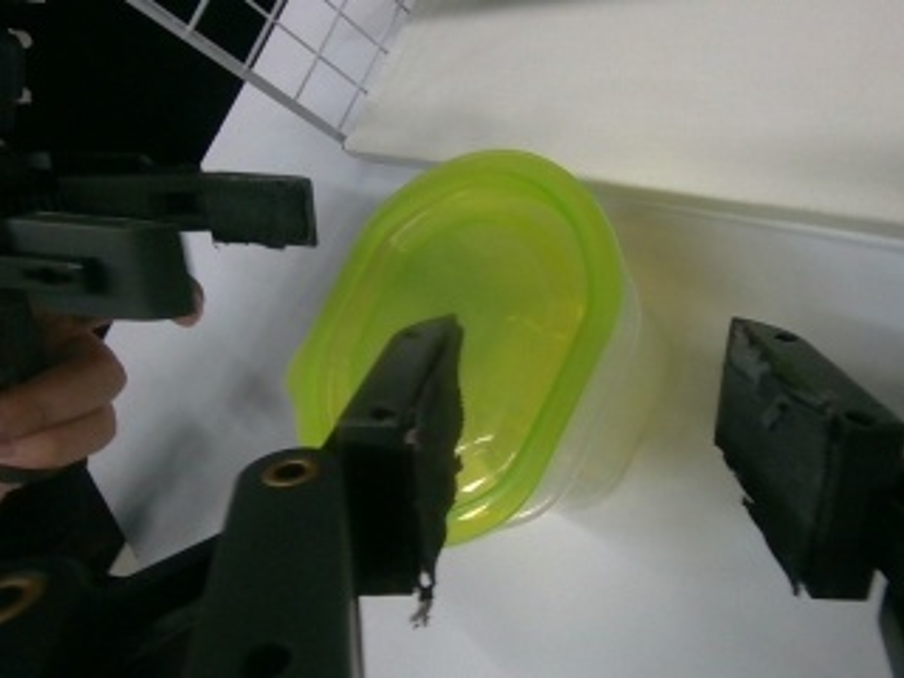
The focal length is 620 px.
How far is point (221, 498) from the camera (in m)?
0.304
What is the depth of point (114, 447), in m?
0.398
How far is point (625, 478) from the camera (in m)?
0.179
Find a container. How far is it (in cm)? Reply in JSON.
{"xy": [487, 247], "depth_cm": 16.3}
